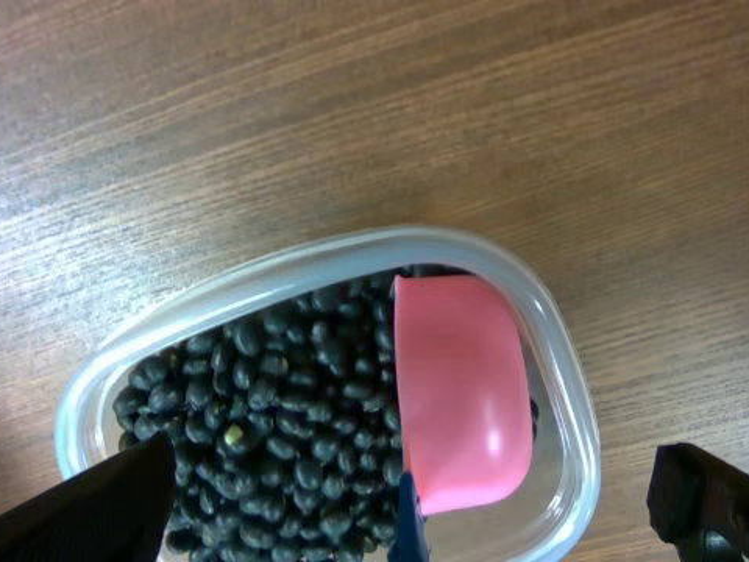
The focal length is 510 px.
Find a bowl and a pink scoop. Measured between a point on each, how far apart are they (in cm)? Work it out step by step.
Bowl: pixel (528, 528), depth ≈ 16.1 cm
Pink scoop: pixel (459, 353), depth ≈ 14.5 cm
Offset across the image ≈ 6.3 cm
Depth offset = 16.1 − 14.5 = 1.6 cm
Distance = √(offset across the image² + depth offset²) = √(6.3² + 1.6²) = 6.5 cm
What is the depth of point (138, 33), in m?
0.198
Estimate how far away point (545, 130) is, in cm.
19.9
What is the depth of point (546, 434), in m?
0.162
